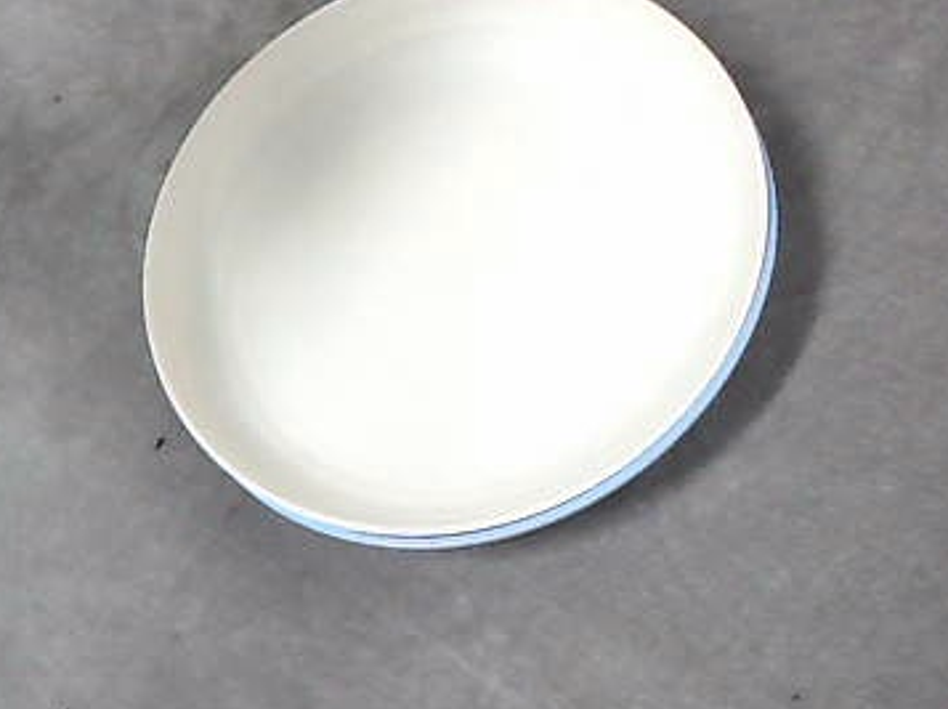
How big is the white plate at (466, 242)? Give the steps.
True span ≈ 20.0 cm
Opposite edges: (233, 480), (686, 28)
Span in the image = √((686 − 233)² + (480 − 28)²) = 640 px
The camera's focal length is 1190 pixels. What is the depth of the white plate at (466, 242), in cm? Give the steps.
Depth = focal length × true span ÷ span in the image = 1190 × 20.0 ÷ 640 = 37.2 cm
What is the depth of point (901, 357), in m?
0.348
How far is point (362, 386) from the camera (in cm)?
39.9
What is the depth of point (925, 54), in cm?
38.1
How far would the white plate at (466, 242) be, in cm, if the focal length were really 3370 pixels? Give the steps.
Depth = focal length × true span ÷ span in the image = 3370 × 20.0 ÷ 640 = 105.3 cm
